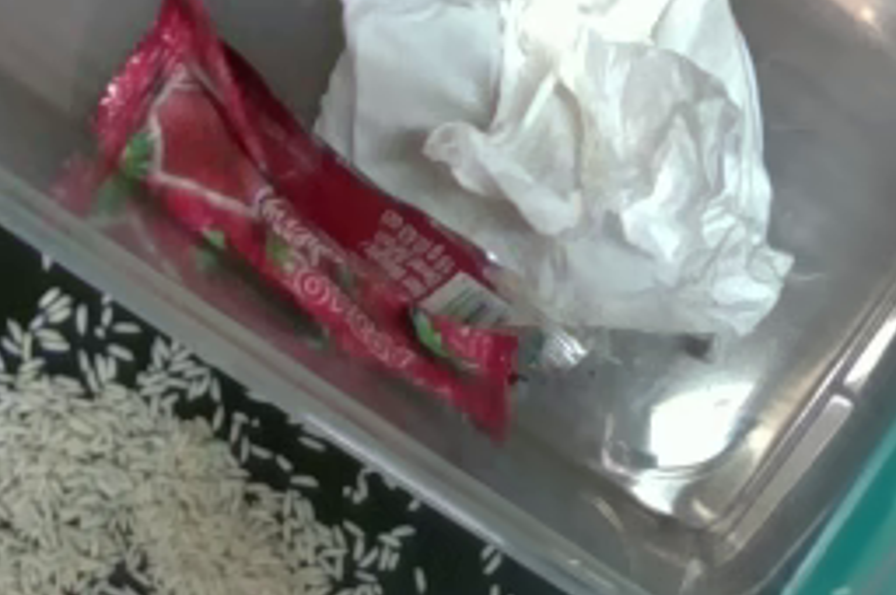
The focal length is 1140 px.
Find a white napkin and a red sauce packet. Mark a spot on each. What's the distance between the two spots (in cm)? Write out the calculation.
White napkin: pixel (540, 96), depth ≈ 25.2 cm
Red sauce packet: pixel (204, 141), depth ≈ 25.6 cm
Offset in the image plane ≈ 7.7 cm
Depth offset = 25.6 - 25.2 = 0.4 cm
Distance = sqrt(offset in the image plane^2 + depth offset^2) = sqrt(7.7^2 + 0.4^2) = 7.7 cm
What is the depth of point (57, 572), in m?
0.29
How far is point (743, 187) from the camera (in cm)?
25.6
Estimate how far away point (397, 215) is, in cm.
26.9
